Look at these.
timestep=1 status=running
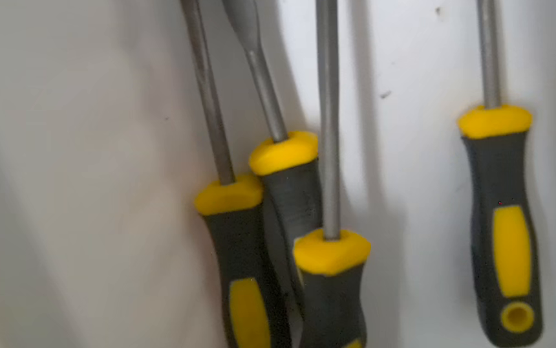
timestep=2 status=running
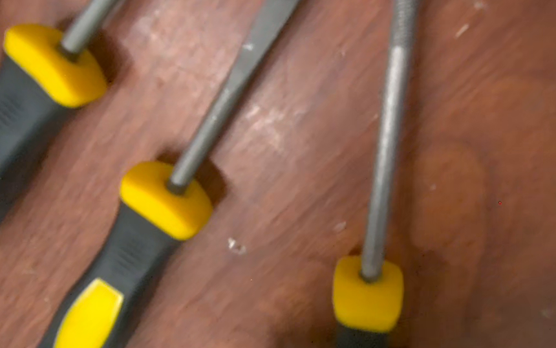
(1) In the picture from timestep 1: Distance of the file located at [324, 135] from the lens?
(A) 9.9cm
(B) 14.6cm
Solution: A
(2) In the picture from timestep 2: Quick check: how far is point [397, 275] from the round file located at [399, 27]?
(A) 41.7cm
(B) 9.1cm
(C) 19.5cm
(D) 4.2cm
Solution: D
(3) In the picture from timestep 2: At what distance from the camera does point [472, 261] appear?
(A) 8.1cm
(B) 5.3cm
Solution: A
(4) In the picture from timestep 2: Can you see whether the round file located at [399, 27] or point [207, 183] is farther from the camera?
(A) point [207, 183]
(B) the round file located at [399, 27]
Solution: A
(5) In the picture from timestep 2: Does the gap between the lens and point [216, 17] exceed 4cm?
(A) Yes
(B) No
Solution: A
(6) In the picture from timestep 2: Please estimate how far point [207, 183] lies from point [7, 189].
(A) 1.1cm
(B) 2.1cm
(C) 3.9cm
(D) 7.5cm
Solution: C
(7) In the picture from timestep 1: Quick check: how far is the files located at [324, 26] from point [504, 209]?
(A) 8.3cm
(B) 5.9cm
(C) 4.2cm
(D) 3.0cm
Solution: B
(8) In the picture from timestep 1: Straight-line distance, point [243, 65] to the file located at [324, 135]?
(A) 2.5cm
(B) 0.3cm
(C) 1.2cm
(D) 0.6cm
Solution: A
